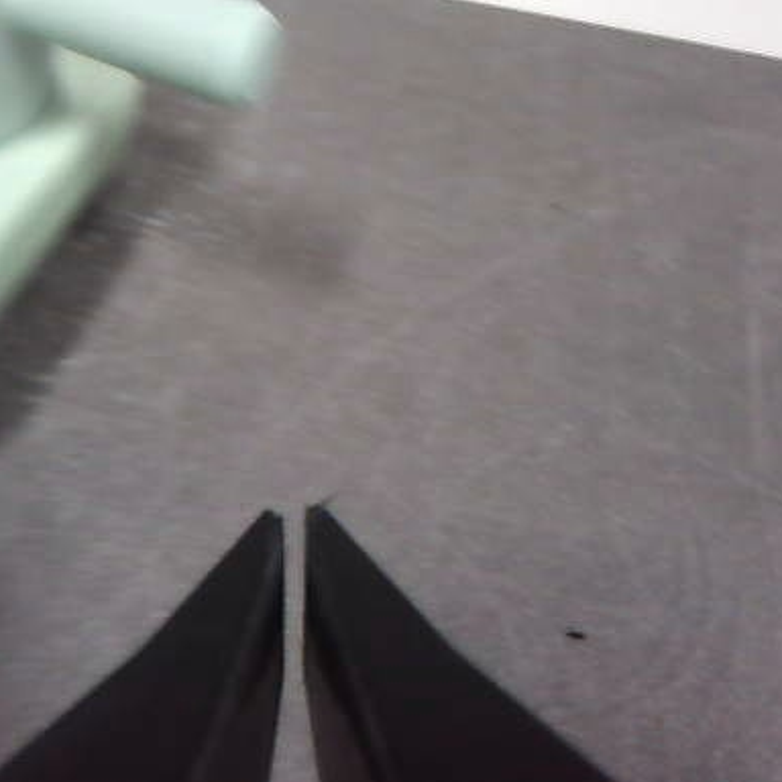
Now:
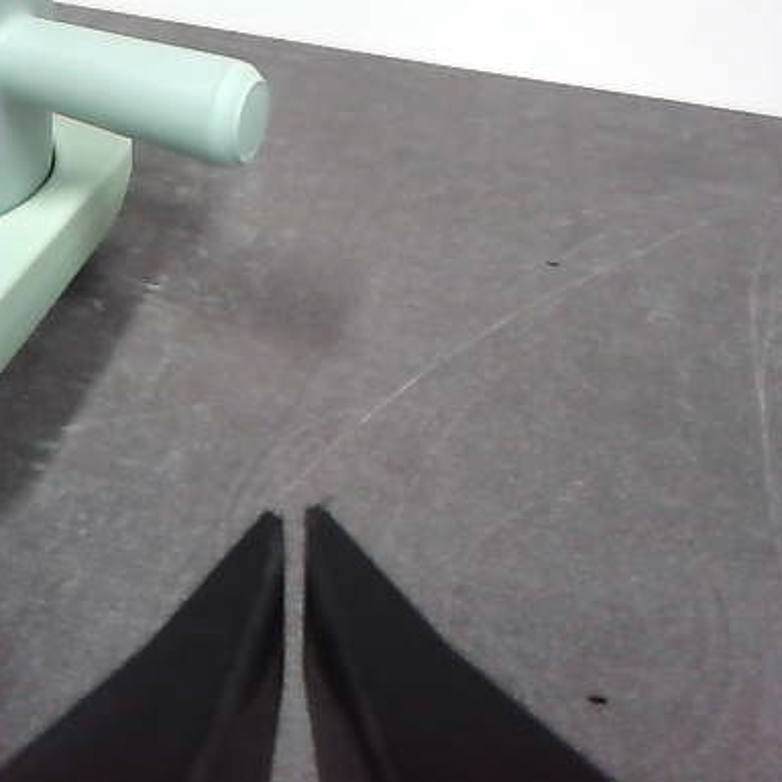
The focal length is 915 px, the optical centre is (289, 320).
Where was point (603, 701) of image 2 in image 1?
[582, 637]
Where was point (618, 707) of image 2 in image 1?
[596, 643]
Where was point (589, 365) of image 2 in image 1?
[585, 310]
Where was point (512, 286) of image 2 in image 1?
[512, 229]
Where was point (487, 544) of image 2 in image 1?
[475, 485]
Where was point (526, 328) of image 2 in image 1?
[524, 272]
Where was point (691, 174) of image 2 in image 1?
[700, 117]
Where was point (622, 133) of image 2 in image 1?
[632, 73]
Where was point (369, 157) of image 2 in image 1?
[374, 94]
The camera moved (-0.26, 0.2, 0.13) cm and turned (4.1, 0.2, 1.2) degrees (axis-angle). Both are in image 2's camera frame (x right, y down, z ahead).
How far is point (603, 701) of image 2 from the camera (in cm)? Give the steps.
Same point in image 1: (582, 637)
Lens distortion: small
With the camera's turn undone = (582, 637) rotated by (-4.1, -0.2, -1.2) degrees = (594, 705)
Parallax in x = 594 − 603 = -9 px, too small to triangulate
Depth ≈ 24.6 cm
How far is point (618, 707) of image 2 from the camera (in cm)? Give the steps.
Same point in image 1: (596, 643)
Lens distortion: small
With the camera's turn undone = (596, 643) rotated by (-4.1, -0.2, -1.2) degrees = (609, 711)
Parallax in x = 609 − 618 = -9 px, too small to triangulate
Depth ≈ 24.4 cm
